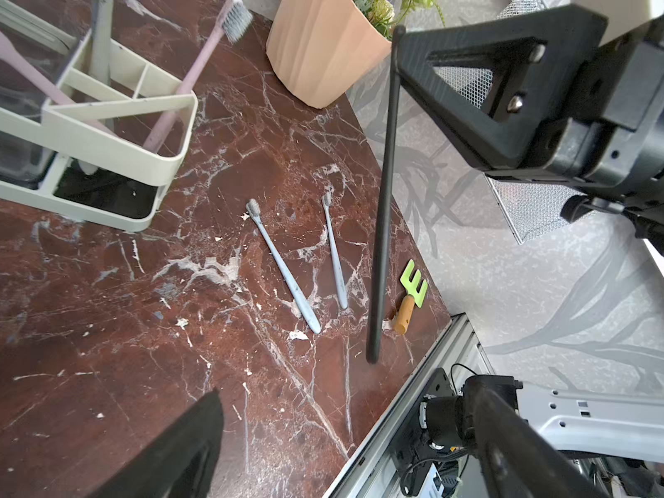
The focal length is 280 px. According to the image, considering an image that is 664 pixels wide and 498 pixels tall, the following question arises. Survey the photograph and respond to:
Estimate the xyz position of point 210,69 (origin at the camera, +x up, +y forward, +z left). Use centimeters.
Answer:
(25.0, 42.4, 17.9)

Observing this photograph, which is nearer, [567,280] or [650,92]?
[650,92]

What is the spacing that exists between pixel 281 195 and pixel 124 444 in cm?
30.6

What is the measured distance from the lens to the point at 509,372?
652 millimetres

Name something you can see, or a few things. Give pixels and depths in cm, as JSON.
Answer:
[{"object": "holder", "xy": [123, 159], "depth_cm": 19.9}]

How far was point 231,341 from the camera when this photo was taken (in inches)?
11.84

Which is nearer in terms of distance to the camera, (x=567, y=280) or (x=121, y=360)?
(x=121, y=360)

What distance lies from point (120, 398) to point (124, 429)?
0.022 metres

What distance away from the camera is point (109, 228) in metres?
0.267

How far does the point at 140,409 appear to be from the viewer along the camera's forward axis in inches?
9.24

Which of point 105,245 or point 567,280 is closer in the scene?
point 105,245

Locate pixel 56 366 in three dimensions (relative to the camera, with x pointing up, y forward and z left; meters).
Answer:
(-0.080, 0.214, 0.200)

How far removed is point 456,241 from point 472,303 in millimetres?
151

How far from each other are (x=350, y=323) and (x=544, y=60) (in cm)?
36.0

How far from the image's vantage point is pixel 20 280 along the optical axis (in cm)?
21.9

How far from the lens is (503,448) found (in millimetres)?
74

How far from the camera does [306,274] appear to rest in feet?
1.314

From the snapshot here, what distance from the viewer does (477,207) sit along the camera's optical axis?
0.628 m
